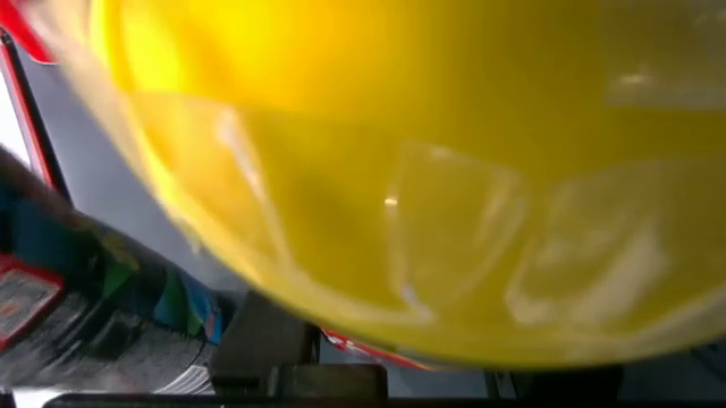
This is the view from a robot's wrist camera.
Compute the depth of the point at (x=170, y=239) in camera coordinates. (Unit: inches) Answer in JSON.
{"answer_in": 10.4}
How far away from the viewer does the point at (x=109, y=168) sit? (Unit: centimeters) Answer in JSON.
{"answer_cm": 29.6}
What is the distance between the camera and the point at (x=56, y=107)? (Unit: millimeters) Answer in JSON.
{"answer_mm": 328}
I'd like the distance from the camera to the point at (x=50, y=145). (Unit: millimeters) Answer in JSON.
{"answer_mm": 306}
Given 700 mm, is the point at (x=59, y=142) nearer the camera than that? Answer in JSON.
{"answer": true}
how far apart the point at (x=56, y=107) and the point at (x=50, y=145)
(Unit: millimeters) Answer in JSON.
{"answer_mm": 45}
